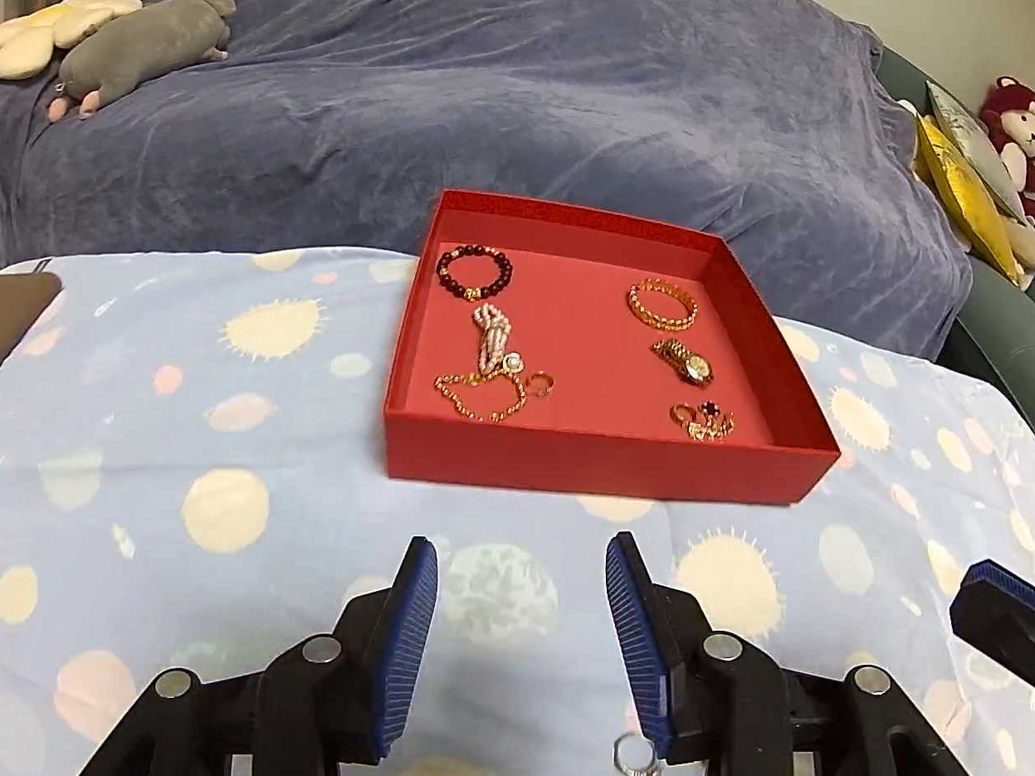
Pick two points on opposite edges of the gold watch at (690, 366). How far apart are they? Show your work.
True size ~ 4.3 cm
Opposite edges: (663, 339), (708, 384)
Size in pixels = sqrt((708 - 663)**2 + (384 - 339)**2) = 64 px
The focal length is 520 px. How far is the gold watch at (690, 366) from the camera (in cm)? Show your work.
Depth = focal length * true size / size in pixels = 520 * 4.3 / 64 = 34.9 cm
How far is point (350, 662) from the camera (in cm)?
7.5
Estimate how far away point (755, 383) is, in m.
0.340
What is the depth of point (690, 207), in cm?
75.6
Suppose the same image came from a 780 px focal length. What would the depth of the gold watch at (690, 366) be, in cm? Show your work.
Depth = focal length * true size / size in pixels = 780 * 4.3 / 64 = 52.4 cm
